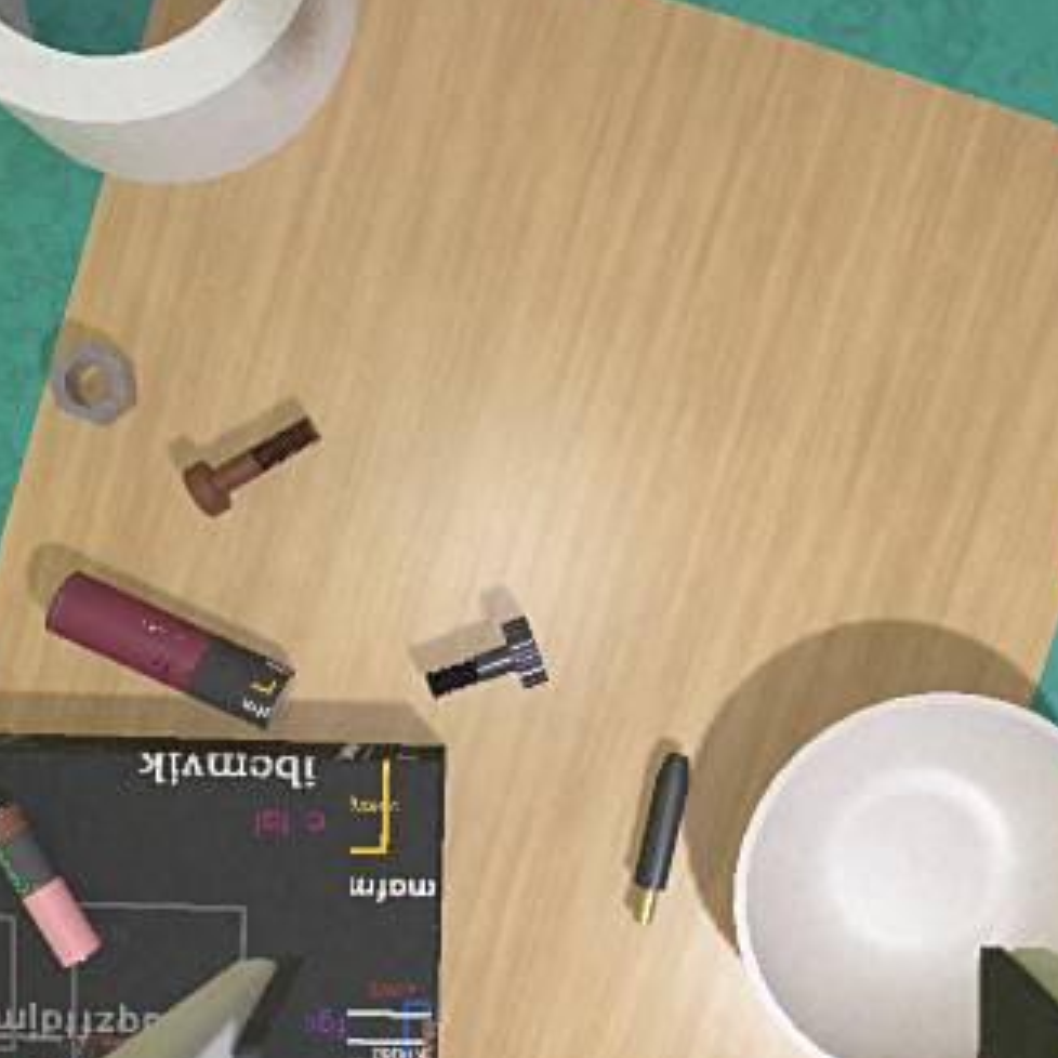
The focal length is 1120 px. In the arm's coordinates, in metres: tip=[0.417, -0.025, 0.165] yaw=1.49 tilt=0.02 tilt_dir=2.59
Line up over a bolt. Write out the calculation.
Bolt: pixel (494, 663)
Where the gripper would land: (564, 697)
Error right in the picture: about -0.019 m
Error up in the picture: about 0.013 m
Picture right, in the arm's axes = (cos(yaw), sin(yaw)) = (cos(1.49), sin(1.49)) = (0.081, 0.997)
Picture up, in the arm's axes = (-sin(yaw), cos(yaw)) = (-0.997, 0.081)
Move = error right * picture right + error up * picture up = -0.019 * (0.081, 0.997) + 0.013 * (-0.997, 0.081) = (-0.014, -0.018) m
Goal = tip + move = (0.417, -0.025) + (-0.014, -0.018) = (0.403, -0.043) m
Distance to move = sqrt((-0.014)^2 + (-0.018)^2) = 0.023 m
Lined up already (within 0.02 m)? 0.023 >= 0.02, so no
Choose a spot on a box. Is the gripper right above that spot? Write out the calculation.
Box: pixel (150, 851)
Where the gripper would land: (564, 697)
Error right in the picture: about -0.112 m
Error up in the picture: about -0.035 m
Picture right, in the arm's axes = (cos(yaw), sin(yaw)) = (cos(1.49), sin(1.49)) = (0.081, 0.997)
Picture up, in the arm's axes = (-sin(yaw), cos(yaw)) = (-0.997, 0.081)
Move = error right * picture right + error up * picture up = -0.112 * (0.081, 0.997) + (-0.035) * (-0.997, 0.081) = (0.026, -0.114) m
Goal = tip + move = (0.417, -0.025) + (0.026, -0.114) = (0.443, -0.139) m
Distance to move = sqrt(0.026^2 + (-0.114)^2) = 0.117 m
Lined up (within 0.02 m)? 0.117 >= 0.02, so no
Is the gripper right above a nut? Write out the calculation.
Nut: pixel (69, 381)
Where the gripper would land: (564, 697)
Error right in the picture: about -0.134 m
Error up in the picture: about 0.091 m
Picture right, in the arm's axes = (cos(yaw), sin(yaw)) = (cos(1.49), sin(1.49)) = (0.081, 0.997)
Picture up, in the arm's axes = (-sin(yaw), cos(yaw)) = (-0.997, 0.081)
Move = error right * picture right + error up * picture up = -0.134 * (0.081, 0.997) + 0.091 * (-0.997, 0.081) = (-0.102, -0.126) m
Goal = tip + move = (0.417, -0.025) + (-0.102, -0.126) = (0.315, -0.151) m
Distance to move = sqrt((-0.102)^2 + (-0.126)^2) = 0.162 m
Lined up (within 0.02 m)? 0.162 >= 0.02, so no
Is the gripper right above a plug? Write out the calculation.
Plug: pixel (660, 835)
Where the gripper would land: (564, 697)
Error right in the picture: about 0.026 m
Error up in the picture: about -0.037 m
Picture right, in the arm's axes = (cos(yaw), sin(yaw)) = (cos(1.49), sin(1.49)) = (0.081, 0.997)
Picture up, in the arm's axes = (-sin(yaw), cos(yaw)) = (-0.997, 0.081)
Move = error right * picture right + error up * picture up = 0.026 * (0.081, 0.997) + (-0.037) * (-0.997, 0.081) = (0.039, 0.023) m
Goal = tip + move = (0.417, -0.025) + (0.039, 0.023) = (0.456, -0.002) m
Distance to move = sqrt(0.039^2 + 0.023^2) = 0.045 m
Lined up (within 0.02 m)? 0.045 >= 0.02, so no
